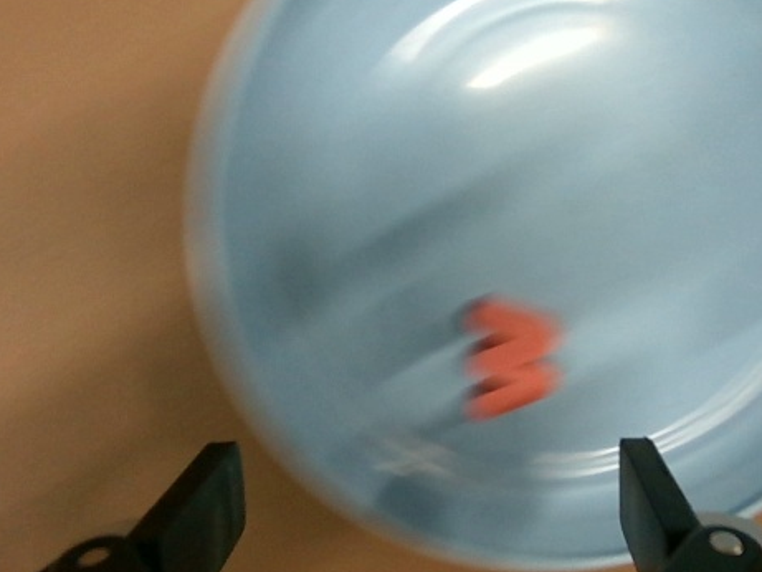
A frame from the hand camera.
(1) The blurred red letter less wide than 50mm?
Solution: Yes.
(2) If I'm looking through this camera, how far away is the blurred red letter (mm)?
Solution: About 184mm.
